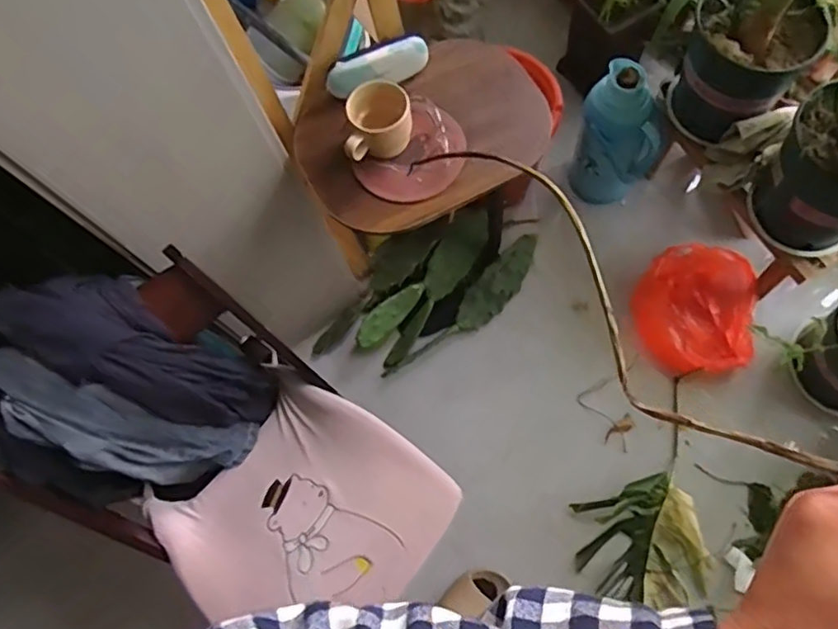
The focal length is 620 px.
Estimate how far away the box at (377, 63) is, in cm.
92.3
